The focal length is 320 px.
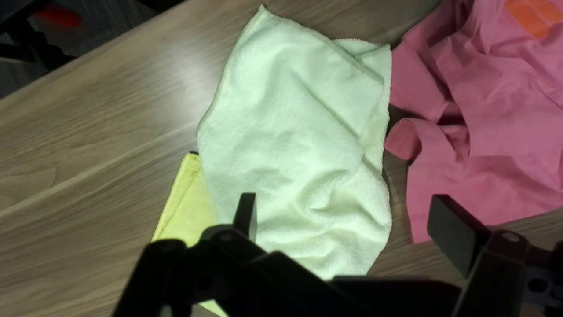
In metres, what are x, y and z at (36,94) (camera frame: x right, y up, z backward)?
(-0.263, 0.070, -0.344)

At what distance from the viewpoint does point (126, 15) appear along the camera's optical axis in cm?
102.5

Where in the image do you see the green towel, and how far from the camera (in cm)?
(299, 132), 29.5 cm

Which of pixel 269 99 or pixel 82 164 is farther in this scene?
pixel 82 164

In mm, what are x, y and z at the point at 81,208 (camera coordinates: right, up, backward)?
(-229, -55, -367)

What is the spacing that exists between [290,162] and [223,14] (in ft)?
0.518

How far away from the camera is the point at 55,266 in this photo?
38.4cm

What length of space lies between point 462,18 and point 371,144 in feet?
0.436

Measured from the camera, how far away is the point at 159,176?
35.2cm

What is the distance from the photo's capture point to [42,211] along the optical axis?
14.60 inches

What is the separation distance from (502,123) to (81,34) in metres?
1.196

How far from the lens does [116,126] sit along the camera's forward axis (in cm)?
34.4

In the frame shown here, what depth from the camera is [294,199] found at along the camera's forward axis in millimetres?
294

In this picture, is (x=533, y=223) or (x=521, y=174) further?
(x=533, y=223)

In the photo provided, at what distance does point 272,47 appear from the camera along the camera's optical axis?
11.96 inches

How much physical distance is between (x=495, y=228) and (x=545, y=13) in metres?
0.206

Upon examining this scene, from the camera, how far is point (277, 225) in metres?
0.287

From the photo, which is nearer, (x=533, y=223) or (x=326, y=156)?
(x=326, y=156)
